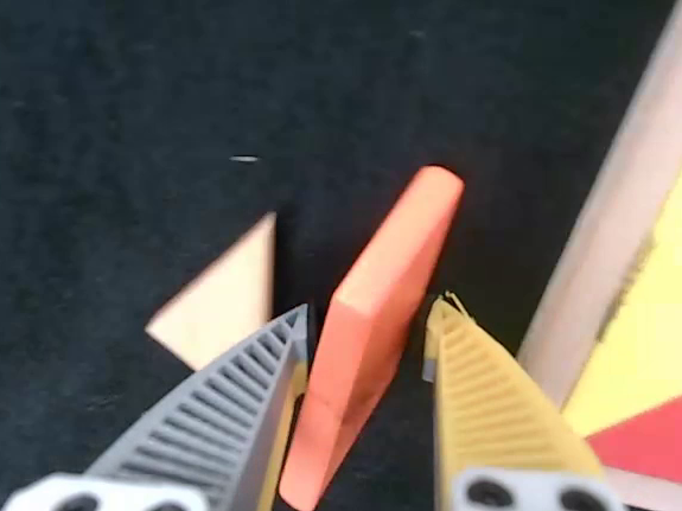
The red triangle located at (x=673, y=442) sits 13 cm from the camera.
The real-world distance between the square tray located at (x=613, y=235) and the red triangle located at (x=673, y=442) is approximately 6 cm.
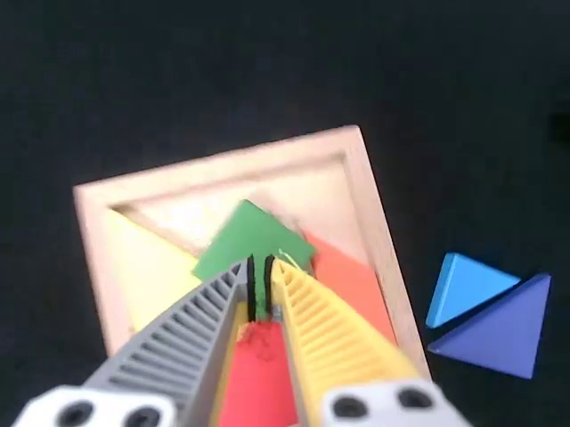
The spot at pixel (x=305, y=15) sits 20 cm from the camera.
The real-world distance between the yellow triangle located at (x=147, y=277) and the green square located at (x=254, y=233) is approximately 5 cm.
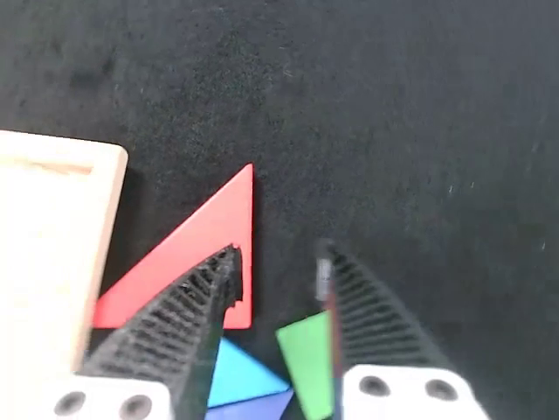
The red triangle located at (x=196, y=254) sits 16 cm from the camera.
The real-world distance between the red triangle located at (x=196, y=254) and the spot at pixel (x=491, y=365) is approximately 13 cm.
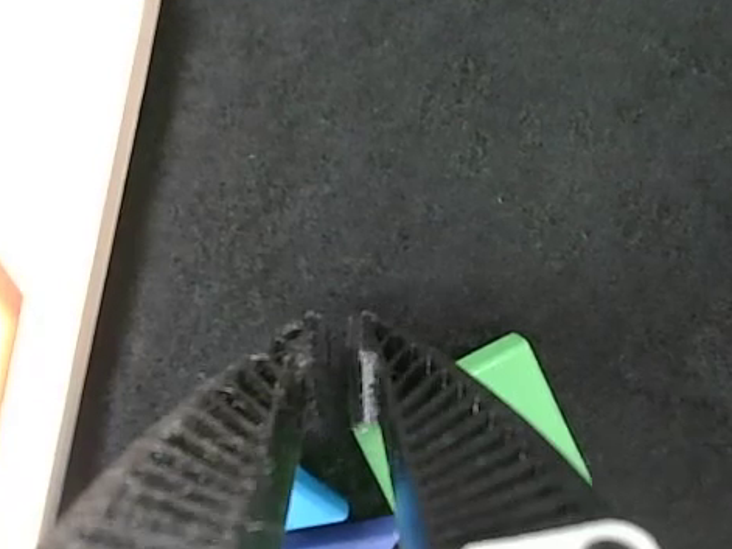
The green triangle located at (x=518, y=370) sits 13 cm from the camera.
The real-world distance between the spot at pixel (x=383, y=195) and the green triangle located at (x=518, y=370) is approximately 4 cm.
